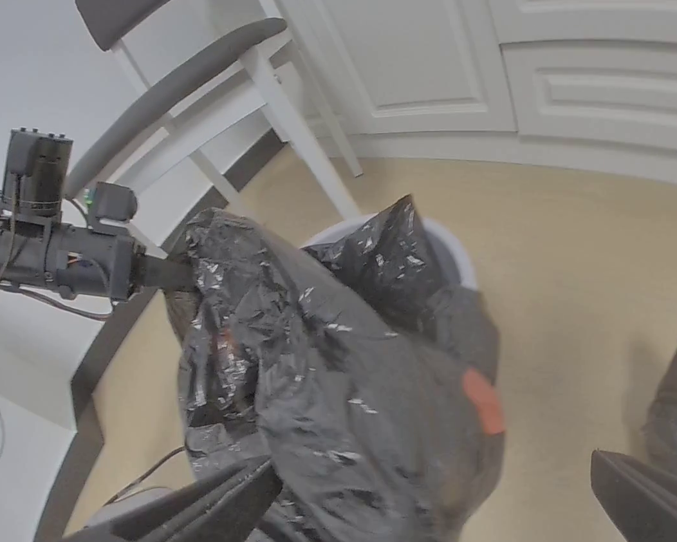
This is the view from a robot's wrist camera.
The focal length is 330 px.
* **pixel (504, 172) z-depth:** 628 mm
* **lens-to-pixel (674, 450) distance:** 161 mm
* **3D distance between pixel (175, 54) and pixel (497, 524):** 1403 mm
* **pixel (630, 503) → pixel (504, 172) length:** 693 mm
